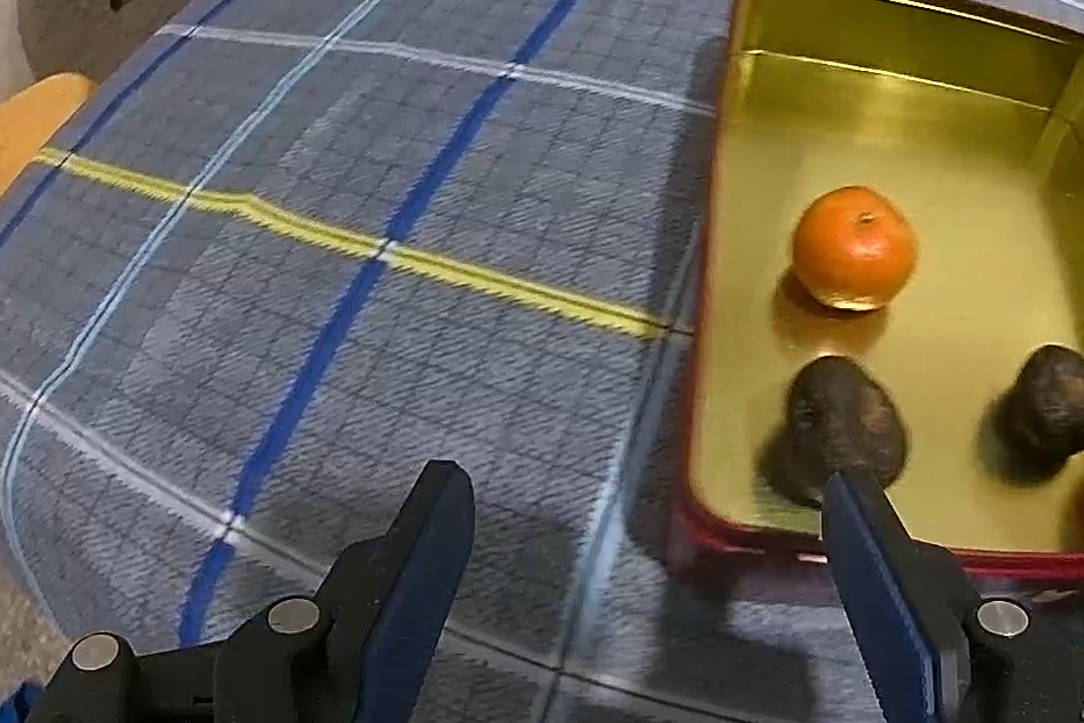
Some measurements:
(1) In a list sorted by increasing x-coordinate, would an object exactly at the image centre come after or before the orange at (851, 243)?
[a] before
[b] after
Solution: a
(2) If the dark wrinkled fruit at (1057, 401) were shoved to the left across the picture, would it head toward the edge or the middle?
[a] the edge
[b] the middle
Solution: b
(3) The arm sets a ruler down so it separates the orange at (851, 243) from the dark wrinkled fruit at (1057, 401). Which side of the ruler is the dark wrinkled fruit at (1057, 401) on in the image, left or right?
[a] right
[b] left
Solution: a
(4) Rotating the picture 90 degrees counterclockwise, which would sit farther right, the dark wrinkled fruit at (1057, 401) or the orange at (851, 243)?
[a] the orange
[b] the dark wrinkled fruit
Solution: b
